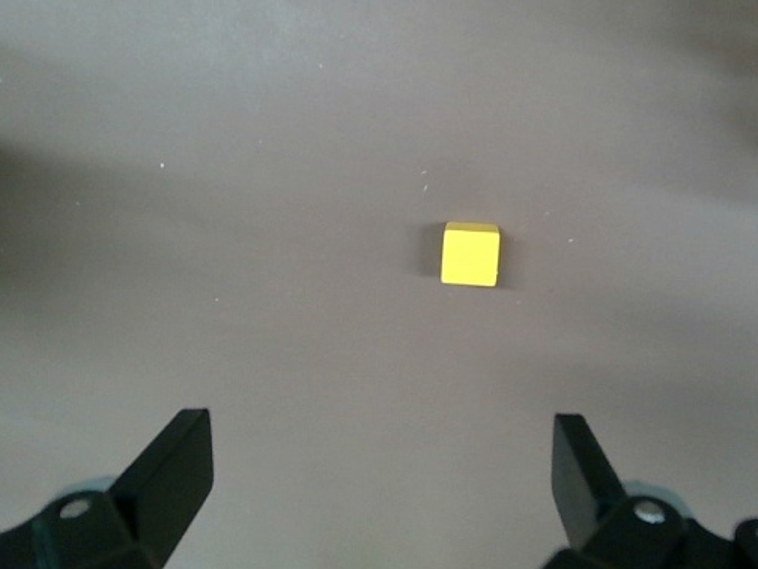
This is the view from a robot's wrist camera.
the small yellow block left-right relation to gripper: right
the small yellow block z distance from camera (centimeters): 52
